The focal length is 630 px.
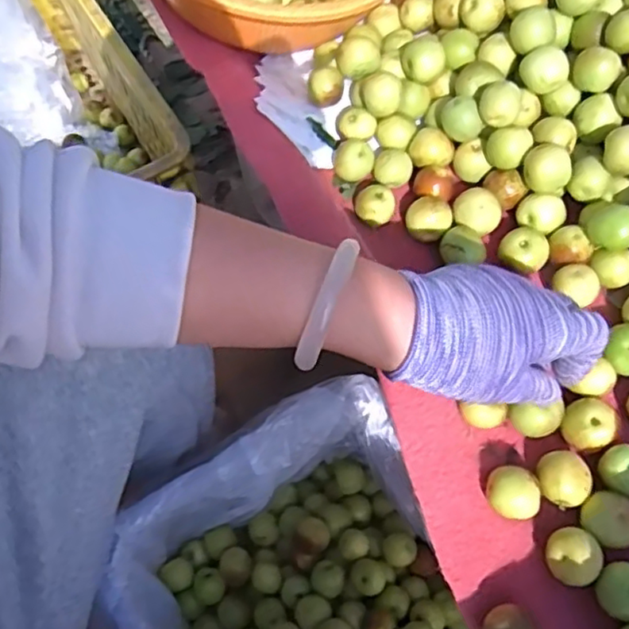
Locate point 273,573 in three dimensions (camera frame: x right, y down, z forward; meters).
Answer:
(-0.040, 0.253, 0.616)

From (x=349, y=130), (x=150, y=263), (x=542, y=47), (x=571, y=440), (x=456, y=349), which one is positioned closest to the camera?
(x=150, y=263)

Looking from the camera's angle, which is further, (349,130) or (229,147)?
(229,147)

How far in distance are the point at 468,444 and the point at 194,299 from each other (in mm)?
218

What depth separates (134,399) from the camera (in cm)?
40.9

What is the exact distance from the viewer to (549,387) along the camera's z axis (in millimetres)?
373

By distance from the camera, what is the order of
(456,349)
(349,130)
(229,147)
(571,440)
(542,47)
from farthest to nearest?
(229,147) → (349,130) → (542,47) → (571,440) → (456,349)

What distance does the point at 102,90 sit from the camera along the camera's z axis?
1028 mm

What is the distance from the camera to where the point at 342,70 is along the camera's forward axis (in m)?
0.522

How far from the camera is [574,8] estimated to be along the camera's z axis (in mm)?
476

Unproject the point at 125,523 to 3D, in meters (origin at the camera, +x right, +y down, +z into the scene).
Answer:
(-0.157, 0.173, 0.522)

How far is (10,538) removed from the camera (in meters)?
0.366

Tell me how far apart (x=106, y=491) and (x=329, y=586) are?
273 millimetres

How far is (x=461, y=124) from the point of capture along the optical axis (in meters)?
0.479

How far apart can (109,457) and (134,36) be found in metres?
0.933

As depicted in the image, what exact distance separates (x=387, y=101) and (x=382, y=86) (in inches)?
0.47

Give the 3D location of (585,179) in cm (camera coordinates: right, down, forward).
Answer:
(19.7, -9.8, 45.8)

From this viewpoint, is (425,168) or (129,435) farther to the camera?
(425,168)

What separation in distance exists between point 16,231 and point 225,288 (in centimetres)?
9.5

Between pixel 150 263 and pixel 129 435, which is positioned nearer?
pixel 150 263

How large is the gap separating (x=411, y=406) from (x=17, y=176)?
260 millimetres

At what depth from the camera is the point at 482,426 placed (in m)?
0.415

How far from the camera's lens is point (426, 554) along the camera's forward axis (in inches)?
24.43
